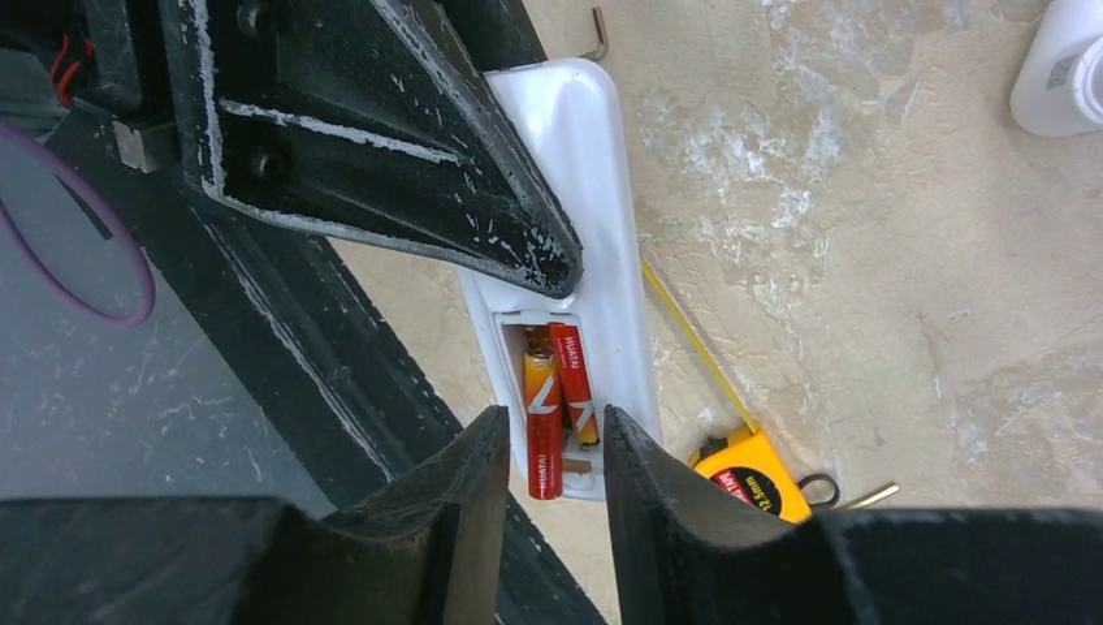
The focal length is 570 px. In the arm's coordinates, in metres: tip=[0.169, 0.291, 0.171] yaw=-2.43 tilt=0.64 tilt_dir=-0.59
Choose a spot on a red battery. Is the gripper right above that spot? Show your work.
Red battery: pixel (541, 376)
Where the gripper would land: (562, 406)
Offset right in the picture ≈ -0.006 m
Offset up in the picture ≈ 0.009 m
Picture right, in the arm's axes = (cos(yaw), sin(yaw)) = (cos(-2.43), sin(-2.43)) = (-0.757, -0.653)
Picture up, in the arm's axes = (-sin(yaw), cos(yaw)) = (0.653, -0.757)
Move = offset right * picture right + offset up * picture up = -0.006 * (-0.757, -0.653) + 0.009 * (0.653, -0.757) = (0.010, -0.003) m
New position = tip + move = (0.169, 0.291) + (0.010, -0.003) = (0.179, 0.288) m
Length of the move = sqrt(0.010^2 + (-0.003)^2) = 0.010 m
Lined up (within 0.02 m)? 0.010 < 0.02, so yes
